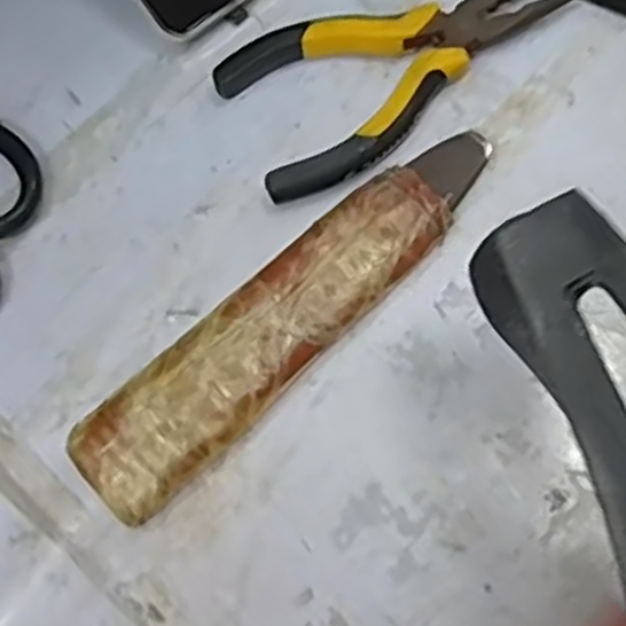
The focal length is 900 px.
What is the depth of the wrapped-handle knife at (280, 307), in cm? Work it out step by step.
Edges: (95, 490), (489, 143)
True size parallel to the image plane ≈ 19.5 cm
Size in the image = √((489 − 95)² + (490 − 143)²) = 525 px
Depth = focal length × true size ÷ size in the image = 900 × 19.5 ÷ 525 = 33.4 cm
